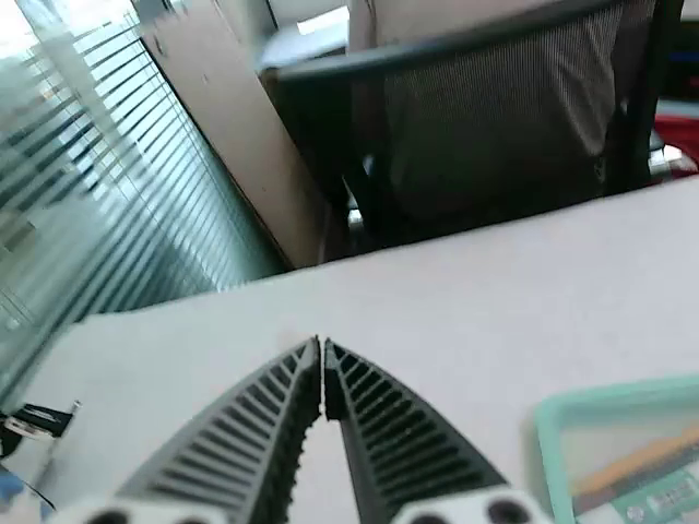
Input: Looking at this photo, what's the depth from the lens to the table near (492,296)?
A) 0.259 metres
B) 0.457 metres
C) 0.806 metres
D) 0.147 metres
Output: B
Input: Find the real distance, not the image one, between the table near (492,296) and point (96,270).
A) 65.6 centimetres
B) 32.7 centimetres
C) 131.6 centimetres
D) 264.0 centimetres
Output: A
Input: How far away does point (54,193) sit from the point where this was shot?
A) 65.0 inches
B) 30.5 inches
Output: B
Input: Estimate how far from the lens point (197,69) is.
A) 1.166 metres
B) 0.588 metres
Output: A
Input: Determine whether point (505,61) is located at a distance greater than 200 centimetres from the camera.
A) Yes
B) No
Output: B
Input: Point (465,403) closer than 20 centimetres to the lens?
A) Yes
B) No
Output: B
